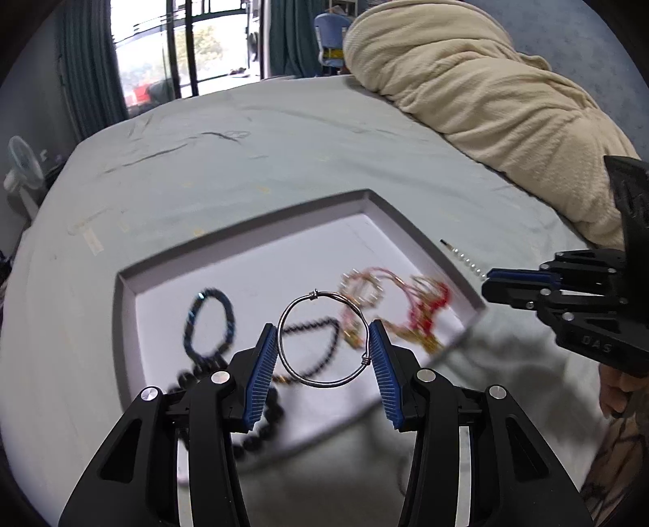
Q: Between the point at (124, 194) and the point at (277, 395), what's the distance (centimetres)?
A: Best guess: 39.7 centimetres.
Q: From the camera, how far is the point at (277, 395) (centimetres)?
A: Approximately 16.1 centimetres.
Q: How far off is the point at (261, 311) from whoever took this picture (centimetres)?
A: About 20.8 centimetres from the camera.
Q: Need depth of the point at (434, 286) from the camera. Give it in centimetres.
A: 22.9 centimetres or so.
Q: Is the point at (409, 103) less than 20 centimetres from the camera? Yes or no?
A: no
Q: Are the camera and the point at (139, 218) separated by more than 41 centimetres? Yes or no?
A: no
